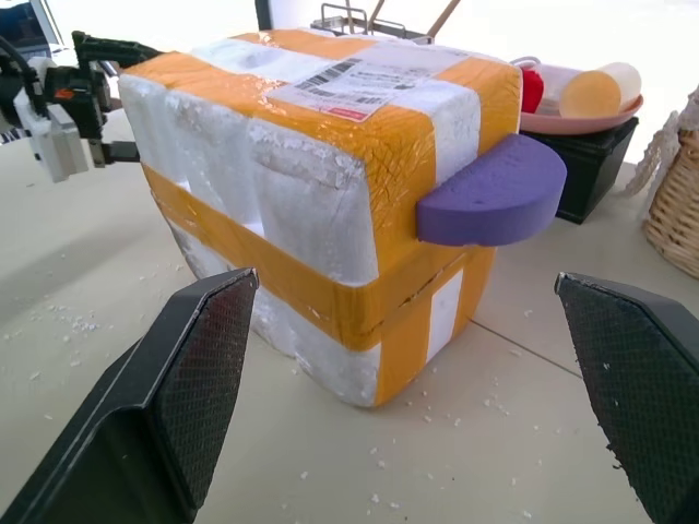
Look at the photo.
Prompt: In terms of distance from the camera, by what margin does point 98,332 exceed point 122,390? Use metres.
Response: 0.315 metres.

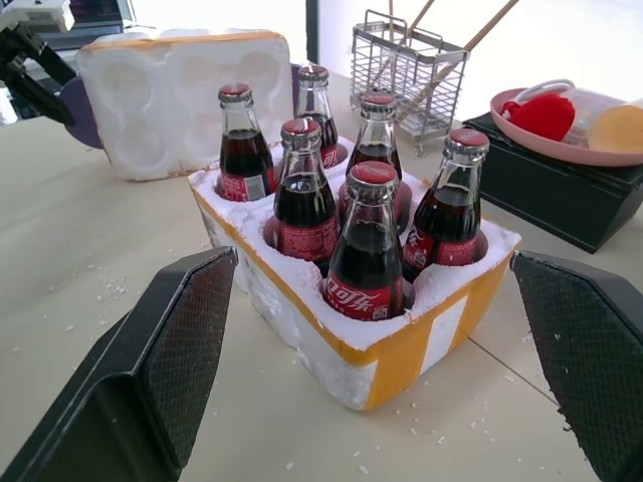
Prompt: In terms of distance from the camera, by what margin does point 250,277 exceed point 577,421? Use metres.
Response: 0.258 metres.

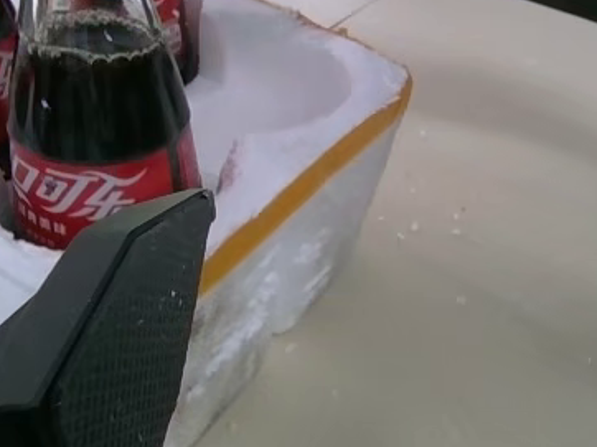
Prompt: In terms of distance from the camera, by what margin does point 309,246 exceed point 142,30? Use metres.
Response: 0.077 metres.

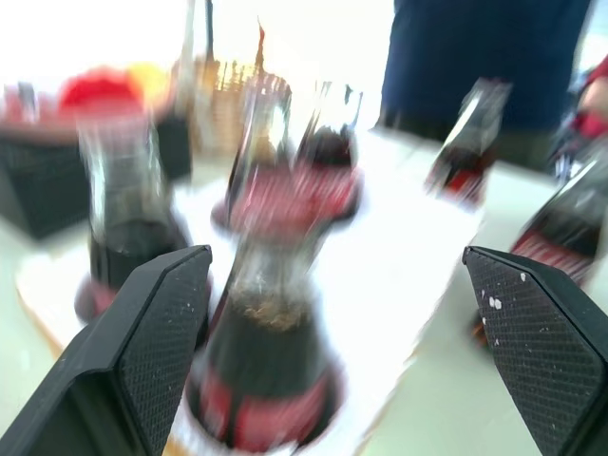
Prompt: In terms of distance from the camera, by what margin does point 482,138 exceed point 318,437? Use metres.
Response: 0.174 metres.

